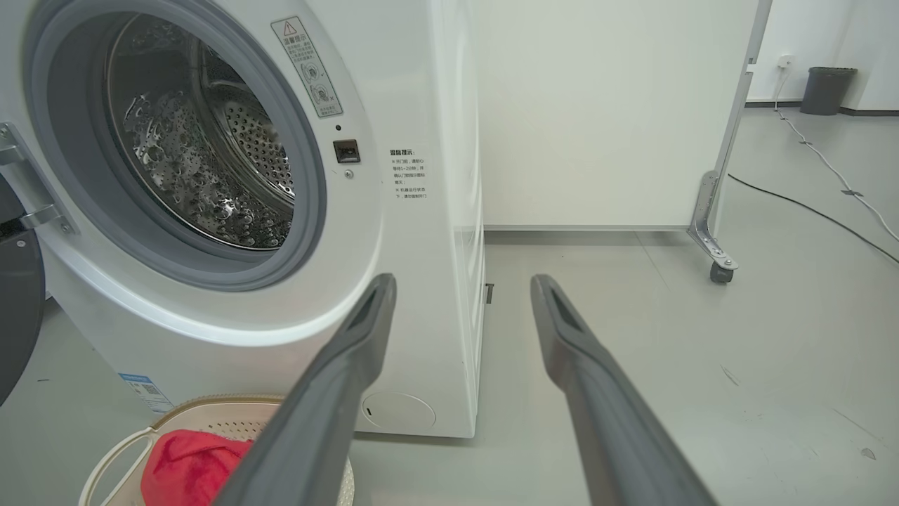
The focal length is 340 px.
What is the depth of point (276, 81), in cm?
29.2
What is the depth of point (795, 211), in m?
1.118
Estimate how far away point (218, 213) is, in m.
0.651
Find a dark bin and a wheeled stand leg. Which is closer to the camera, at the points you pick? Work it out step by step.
Dark bin: pixel (822, 102), depth: about 215.2 cm
Wheeled stand leg: pixel (722, 266), depth: about 80.9 cm
Depths: 80.9 < 215.2
Closer: wheeled stand leg
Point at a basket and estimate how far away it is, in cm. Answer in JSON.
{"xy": [232, 417], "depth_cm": 49.4}
